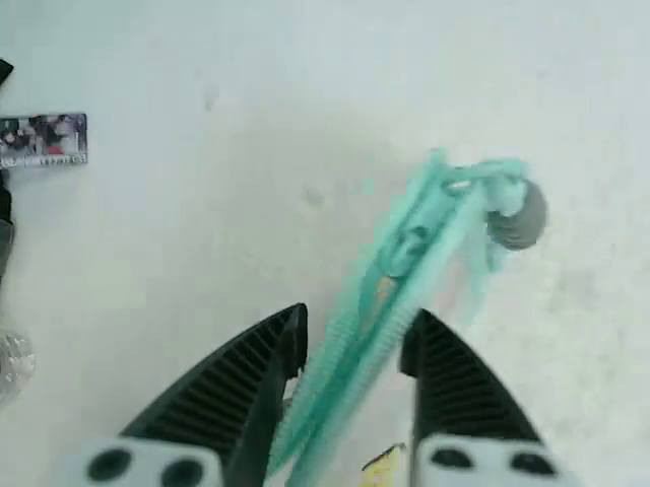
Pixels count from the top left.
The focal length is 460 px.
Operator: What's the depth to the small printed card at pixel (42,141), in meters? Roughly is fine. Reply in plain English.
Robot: In this image, the depth of the small printed card at pixel (42,141) is roughly 0.41 meters.
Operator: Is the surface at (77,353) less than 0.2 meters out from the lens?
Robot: No
